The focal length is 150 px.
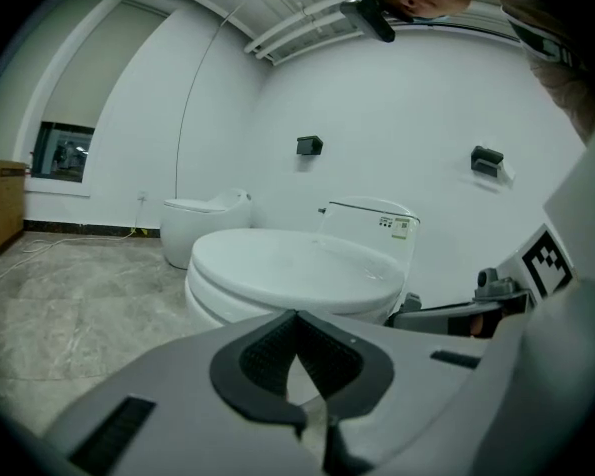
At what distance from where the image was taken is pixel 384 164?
0.778m

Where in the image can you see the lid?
[292,266]

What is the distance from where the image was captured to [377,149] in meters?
0.798

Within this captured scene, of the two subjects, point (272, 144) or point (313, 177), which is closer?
point (313, 177)

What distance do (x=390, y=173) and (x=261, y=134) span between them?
1392 mm

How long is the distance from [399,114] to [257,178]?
1.302m

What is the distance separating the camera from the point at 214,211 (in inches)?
35.07

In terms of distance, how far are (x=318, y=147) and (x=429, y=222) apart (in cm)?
89.1

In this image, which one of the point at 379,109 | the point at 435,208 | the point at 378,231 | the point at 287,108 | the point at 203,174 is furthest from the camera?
the point at 203,174

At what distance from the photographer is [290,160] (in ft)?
3.903

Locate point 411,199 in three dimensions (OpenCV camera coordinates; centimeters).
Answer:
(62.0, -20.9, 69.4)

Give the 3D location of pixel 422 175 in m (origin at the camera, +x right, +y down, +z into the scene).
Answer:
(0.688, -0.344, 0.656)

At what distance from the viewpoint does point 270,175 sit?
1319 mm

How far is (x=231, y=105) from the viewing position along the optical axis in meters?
1.358

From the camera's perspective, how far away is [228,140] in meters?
1.500

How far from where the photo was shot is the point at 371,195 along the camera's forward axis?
82.2 cm

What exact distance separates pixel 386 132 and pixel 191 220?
4.365 ft

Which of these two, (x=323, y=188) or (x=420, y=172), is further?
(x=323, y=188)
